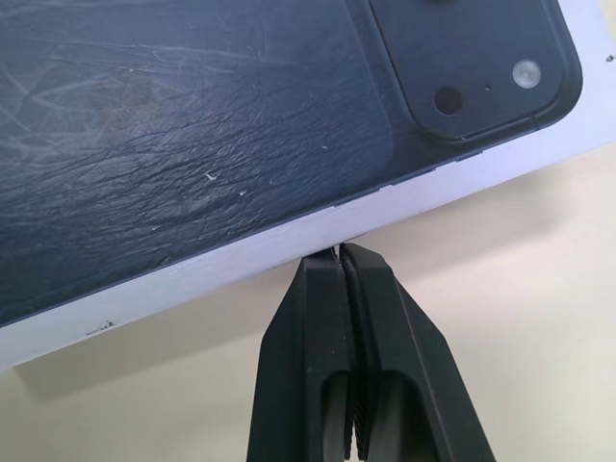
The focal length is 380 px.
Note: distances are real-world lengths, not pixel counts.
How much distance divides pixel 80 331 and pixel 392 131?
8.3cm

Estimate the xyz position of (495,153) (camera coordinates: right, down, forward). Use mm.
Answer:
(43, -17, 84)

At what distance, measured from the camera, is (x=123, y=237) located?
0.089 meters

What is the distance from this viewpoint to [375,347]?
0.206 feet

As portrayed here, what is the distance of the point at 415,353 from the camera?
62 mm

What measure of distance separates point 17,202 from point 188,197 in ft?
0.133

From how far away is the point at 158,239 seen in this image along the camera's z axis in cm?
8.9

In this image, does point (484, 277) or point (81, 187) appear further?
point (484, 277)

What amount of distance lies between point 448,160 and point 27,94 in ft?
0.329

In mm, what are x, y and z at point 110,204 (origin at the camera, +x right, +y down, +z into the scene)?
(-45, -6, 89)

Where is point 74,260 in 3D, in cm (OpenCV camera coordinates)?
(-5.4, 0.7, 8.9)

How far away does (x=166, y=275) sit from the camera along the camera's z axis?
8.1cm

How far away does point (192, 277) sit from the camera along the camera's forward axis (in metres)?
0.082

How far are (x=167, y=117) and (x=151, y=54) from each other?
0.016 meters

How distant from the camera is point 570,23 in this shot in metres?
0.083

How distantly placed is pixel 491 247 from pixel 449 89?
6.6 centimetres

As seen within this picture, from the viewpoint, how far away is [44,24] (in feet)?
0.292

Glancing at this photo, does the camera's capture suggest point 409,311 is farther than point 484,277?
No

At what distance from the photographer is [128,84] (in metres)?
0.089

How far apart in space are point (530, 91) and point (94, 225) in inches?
4.16
